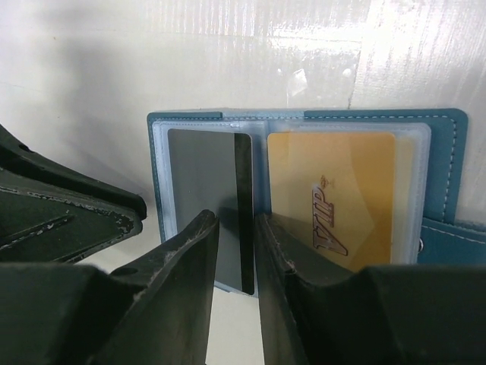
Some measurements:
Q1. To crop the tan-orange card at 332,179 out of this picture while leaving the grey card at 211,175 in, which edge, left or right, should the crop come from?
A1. right

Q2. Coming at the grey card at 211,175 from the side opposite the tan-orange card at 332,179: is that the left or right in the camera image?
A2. left

